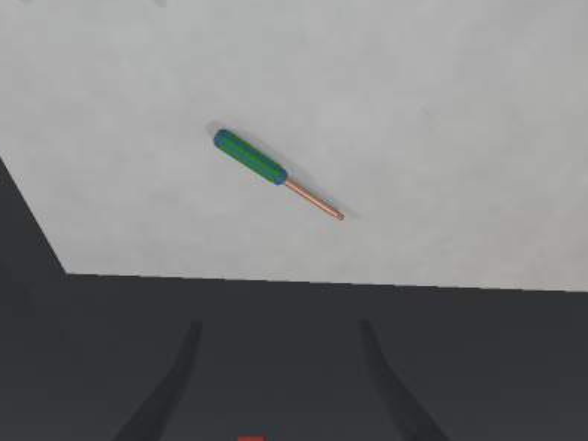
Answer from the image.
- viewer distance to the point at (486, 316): 68.4 in
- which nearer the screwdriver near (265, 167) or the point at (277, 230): the screwdriver near (265, 167)
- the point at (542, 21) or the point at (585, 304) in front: the point at (542, 21)
